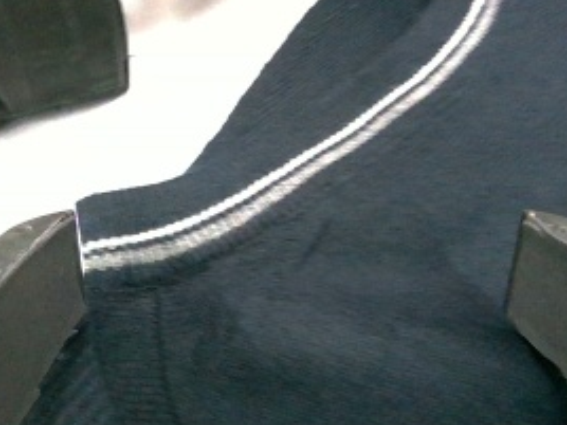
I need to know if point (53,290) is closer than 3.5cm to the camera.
No.

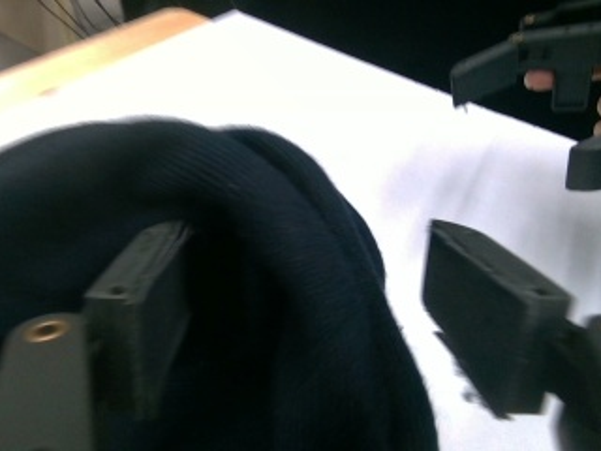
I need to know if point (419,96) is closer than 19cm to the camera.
No.

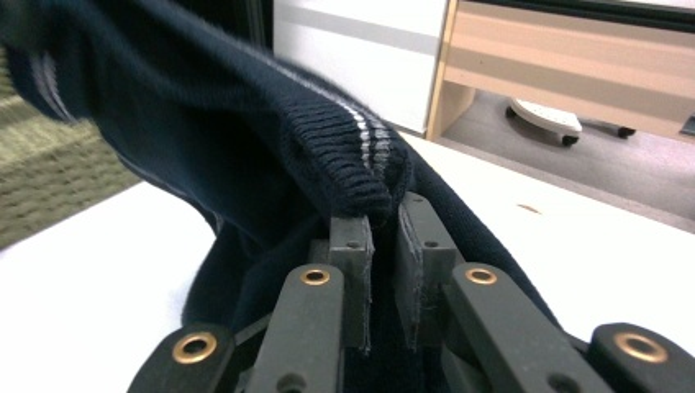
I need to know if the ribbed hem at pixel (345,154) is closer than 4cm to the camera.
No.

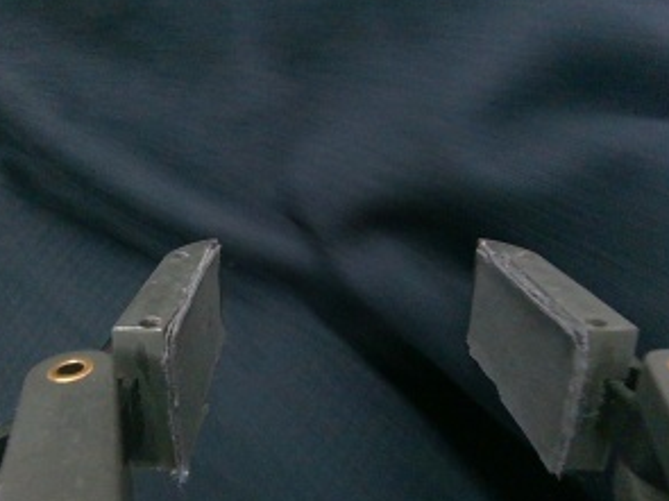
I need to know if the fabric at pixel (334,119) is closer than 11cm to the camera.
No.

